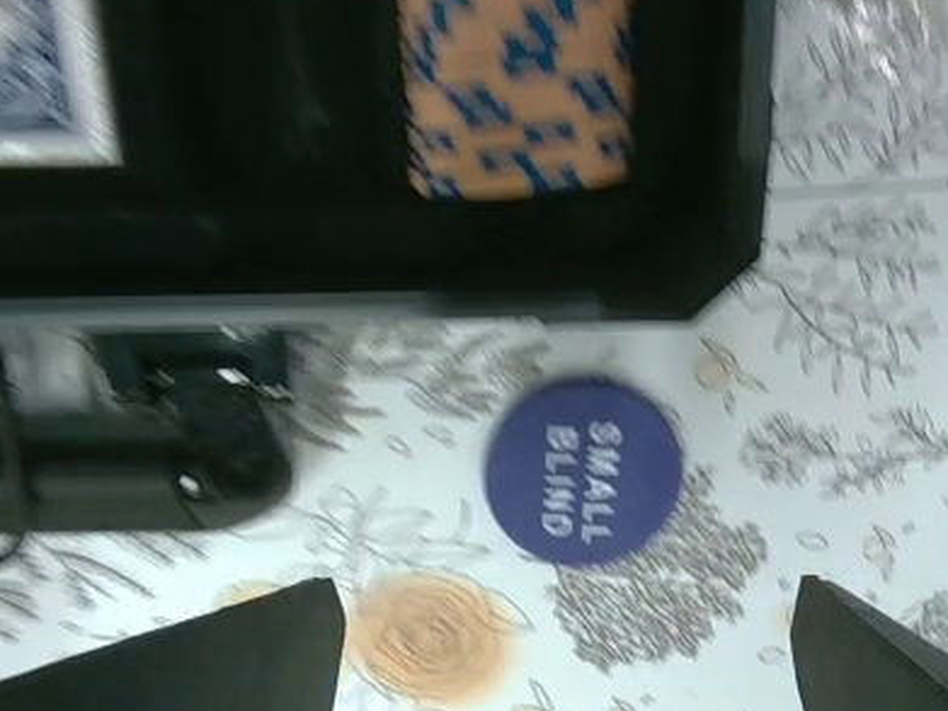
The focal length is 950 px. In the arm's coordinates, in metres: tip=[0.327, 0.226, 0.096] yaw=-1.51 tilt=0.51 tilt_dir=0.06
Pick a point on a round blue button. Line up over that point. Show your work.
Round blue button: pixel (585, 467)
Where the gripper would land: (564, 442)
Offset right in the image: about 0.005 m
Offset up in the image: about -0.006 m
Image right, in the arm's axes = (cos(yaw), sin(yaw)) = (cos(-1.51), sin(-1.51)) = (0.061, -0.998)
Image up, in the arm's axes = (-sin(yaw), cos(yaw)) = (0.998, 0.061)
Move = offset right * image right + offset up * image up = 0.005 * (0.061, -0.998) + (-0.006) * (0.998, 0.061) = (-0.006, -0.005) m
Goal = tip + move = (0.327, 0.226) + (-0.006, -0.005) = (0.321, 0.221) m
Length of the move = sqrt((-0.006)^2 + (-0.005)^2) = 0.008 m
Lined up before the move (within 0.02 m)? 0.008 < 0.02, so yes
